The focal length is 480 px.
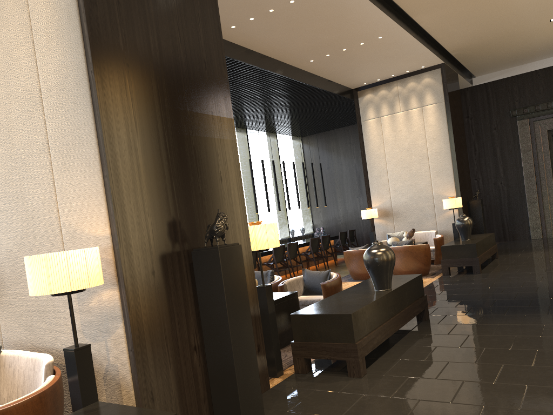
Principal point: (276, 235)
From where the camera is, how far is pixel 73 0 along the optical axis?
280 centimetres

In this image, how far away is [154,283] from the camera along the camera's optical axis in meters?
2.94

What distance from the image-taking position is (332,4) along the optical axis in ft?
21.6

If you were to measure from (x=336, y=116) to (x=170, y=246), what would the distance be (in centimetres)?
1073

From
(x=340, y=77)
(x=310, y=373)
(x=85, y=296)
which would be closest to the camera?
(x=85, y=296)

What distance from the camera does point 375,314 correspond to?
418cm

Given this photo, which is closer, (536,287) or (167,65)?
(167,65)

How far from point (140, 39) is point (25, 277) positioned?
182 cm

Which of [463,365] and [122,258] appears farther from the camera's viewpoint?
[463,365]

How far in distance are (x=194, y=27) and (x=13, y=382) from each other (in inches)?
109

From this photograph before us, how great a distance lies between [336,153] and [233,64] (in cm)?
771

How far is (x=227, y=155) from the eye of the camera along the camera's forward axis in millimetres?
3666

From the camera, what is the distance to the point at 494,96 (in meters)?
12.4

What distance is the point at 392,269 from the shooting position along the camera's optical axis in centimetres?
463

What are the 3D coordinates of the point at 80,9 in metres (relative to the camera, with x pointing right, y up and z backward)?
(-1.14, 1.31, -2.77)

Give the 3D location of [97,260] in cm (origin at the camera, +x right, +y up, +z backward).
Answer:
(-97, -13, -259)

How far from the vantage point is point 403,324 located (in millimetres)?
4683

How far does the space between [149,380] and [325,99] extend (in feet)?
30.1

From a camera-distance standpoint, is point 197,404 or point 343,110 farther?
point 343,110

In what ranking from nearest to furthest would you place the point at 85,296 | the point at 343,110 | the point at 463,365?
the point at 85,296
the point at 463,365
the point at 343,110

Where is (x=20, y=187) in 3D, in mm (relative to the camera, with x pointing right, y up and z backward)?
(-1758, 334, -3286)

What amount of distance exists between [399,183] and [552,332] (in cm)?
692

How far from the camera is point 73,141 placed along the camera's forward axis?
9.59 ft
